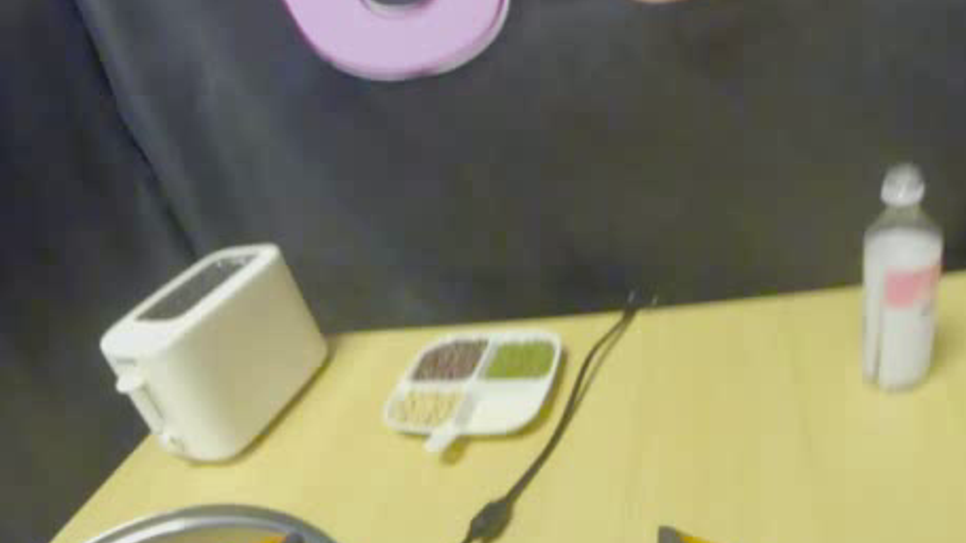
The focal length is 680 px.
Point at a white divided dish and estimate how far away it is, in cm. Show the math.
Location: (473, 382)
Endpoints: (382, 408), (561, 366)
Apparent size = sqrt((561 - 382)**2 + (408 - 366)**2) = 184 px
Physical size ~ 17.0 cm
Distance = focal length * physical size / apparent size = 680 * 17.0 / 184 = 62.8 cm
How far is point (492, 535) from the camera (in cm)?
45.4
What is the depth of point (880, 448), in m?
0.42
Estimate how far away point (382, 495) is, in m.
0.52
